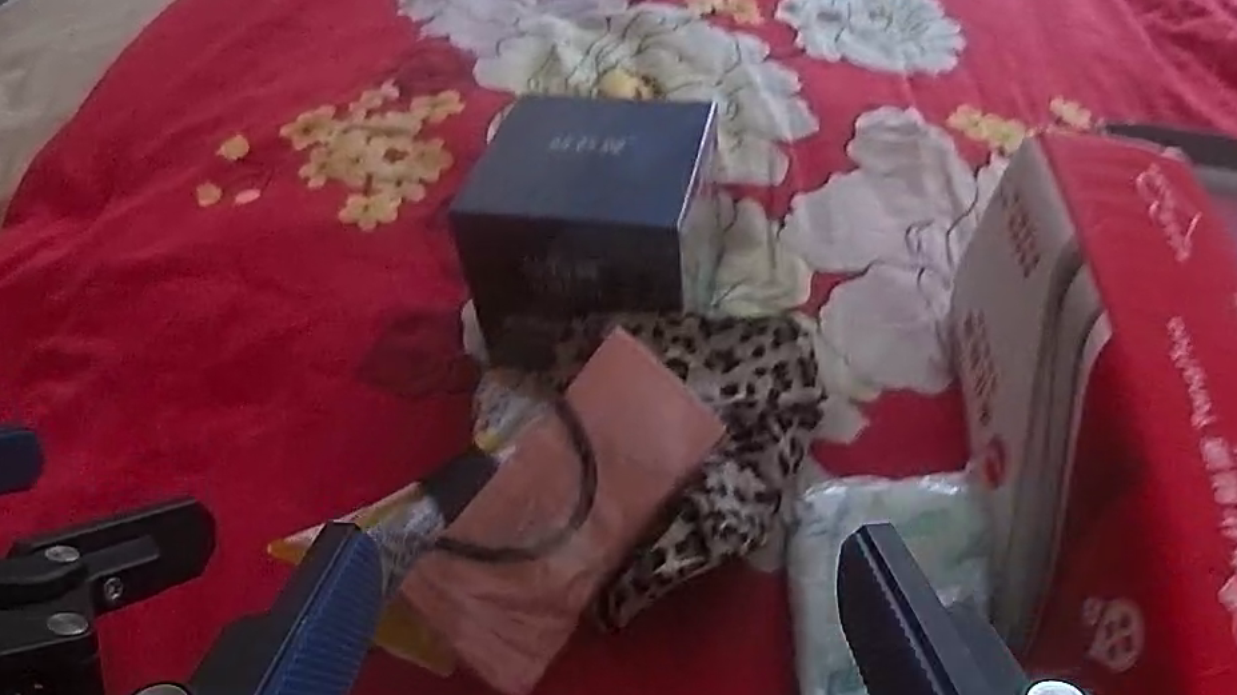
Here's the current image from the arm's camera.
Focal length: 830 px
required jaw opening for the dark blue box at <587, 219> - 0.07 metres
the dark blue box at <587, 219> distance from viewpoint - 0.24 metres
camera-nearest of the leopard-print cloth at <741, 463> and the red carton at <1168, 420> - the red carton
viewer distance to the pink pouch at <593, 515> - 0.20 metres
